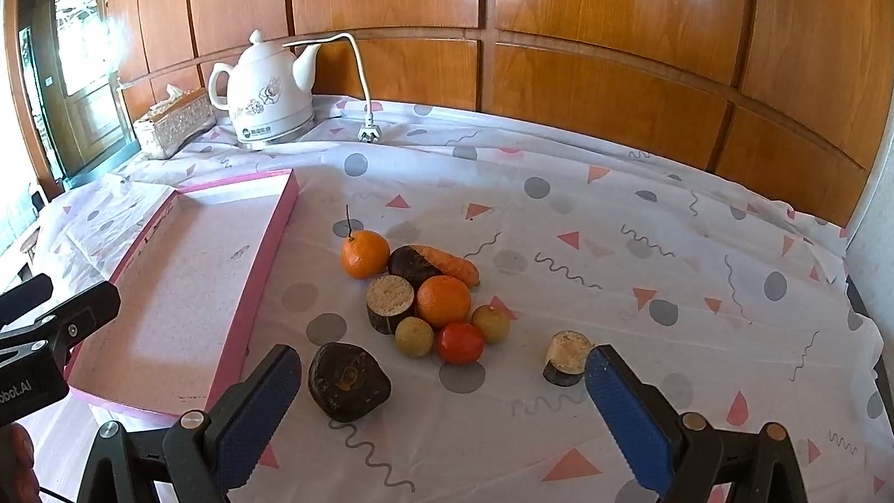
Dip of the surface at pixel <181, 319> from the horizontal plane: 2 degrees
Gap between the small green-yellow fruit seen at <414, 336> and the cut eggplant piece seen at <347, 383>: 2.5 cm
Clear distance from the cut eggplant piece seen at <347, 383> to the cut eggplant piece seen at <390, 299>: 3.2 cm
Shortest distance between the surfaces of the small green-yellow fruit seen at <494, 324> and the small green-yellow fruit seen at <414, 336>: 3.1 cm
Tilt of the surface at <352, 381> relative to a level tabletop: 15 degrees
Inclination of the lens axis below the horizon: 41 degrees
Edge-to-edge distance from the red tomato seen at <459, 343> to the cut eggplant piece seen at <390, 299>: 2.6 cm
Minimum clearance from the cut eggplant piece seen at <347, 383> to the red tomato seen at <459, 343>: 4.0 cm
